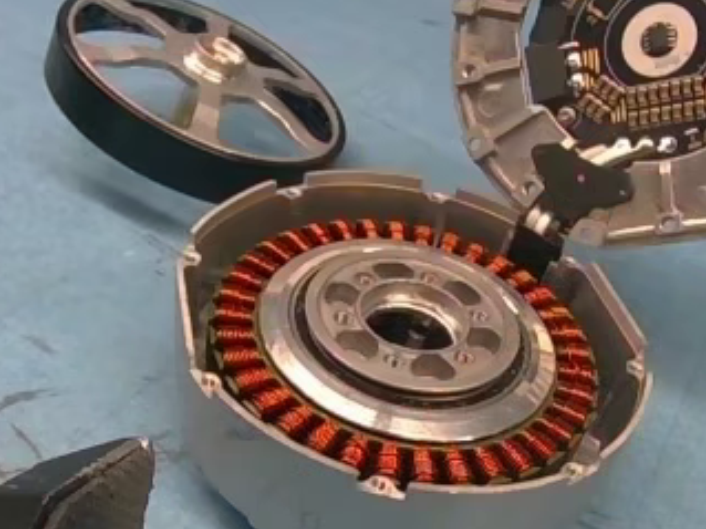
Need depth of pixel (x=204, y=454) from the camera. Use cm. 16.4 cm from the camera.
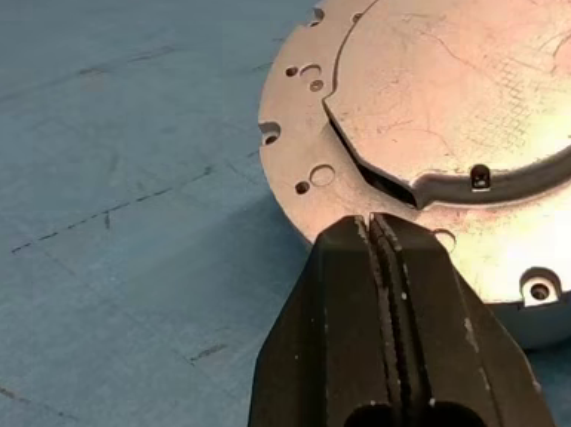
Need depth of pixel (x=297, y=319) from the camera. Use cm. 7.4 cm from the camera.
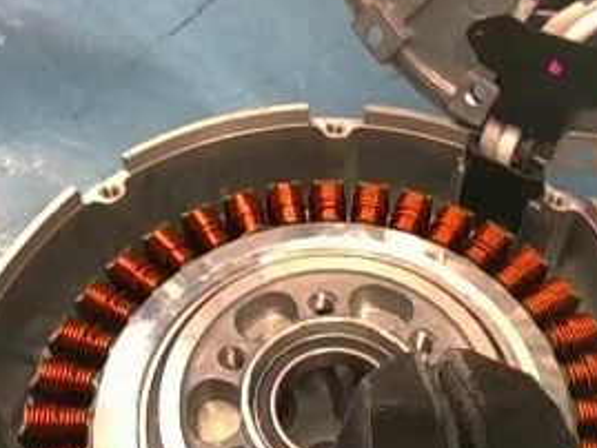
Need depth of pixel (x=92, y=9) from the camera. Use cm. 20.7 cm from the camera.
